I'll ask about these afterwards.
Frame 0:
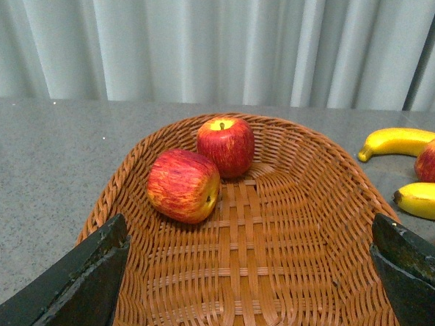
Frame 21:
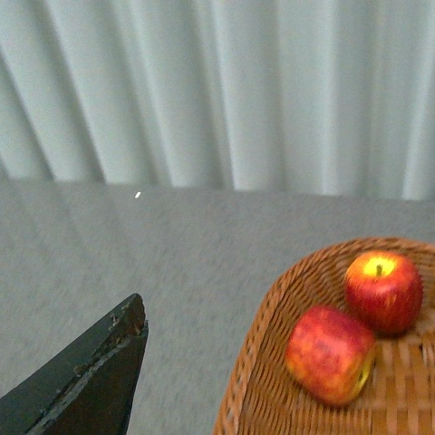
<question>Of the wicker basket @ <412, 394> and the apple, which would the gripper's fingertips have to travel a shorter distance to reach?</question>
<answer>The apple</answer>
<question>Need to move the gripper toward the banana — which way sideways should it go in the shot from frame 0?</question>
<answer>Right</answer>
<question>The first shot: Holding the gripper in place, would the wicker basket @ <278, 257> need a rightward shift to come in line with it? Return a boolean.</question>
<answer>False</answer>
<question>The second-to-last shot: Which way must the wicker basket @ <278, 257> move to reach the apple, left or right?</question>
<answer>Left</answer>
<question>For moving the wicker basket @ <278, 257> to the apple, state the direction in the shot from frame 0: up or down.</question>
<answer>Up</answer>
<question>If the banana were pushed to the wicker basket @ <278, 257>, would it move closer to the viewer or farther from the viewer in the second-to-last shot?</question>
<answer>Closer</answer>
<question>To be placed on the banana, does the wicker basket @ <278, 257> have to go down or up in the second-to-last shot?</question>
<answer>Up</answer>
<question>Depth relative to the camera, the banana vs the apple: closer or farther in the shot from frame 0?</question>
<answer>Farther</answer>
